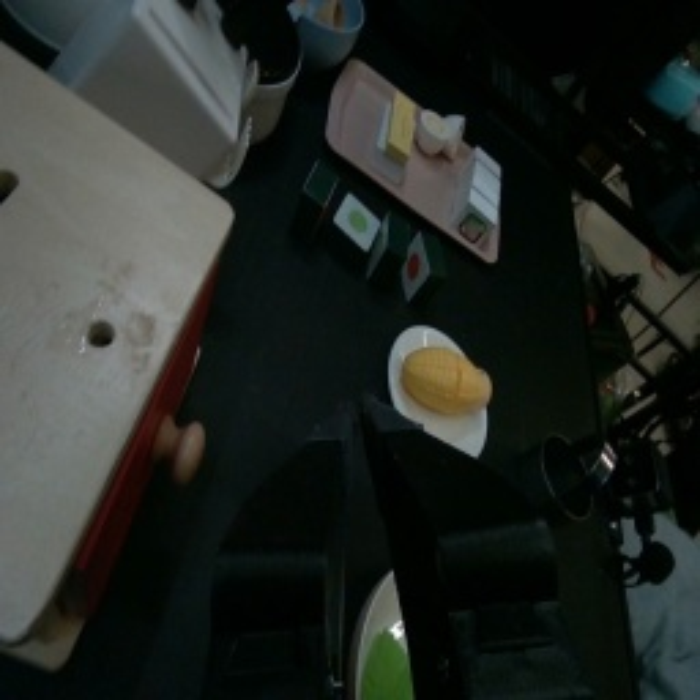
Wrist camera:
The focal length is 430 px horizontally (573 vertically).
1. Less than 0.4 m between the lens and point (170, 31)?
Yep
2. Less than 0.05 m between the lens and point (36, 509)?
Nope
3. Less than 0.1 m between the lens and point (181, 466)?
Nope
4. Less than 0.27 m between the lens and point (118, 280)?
Yep
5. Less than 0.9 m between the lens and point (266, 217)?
Yep
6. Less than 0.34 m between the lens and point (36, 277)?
Yep
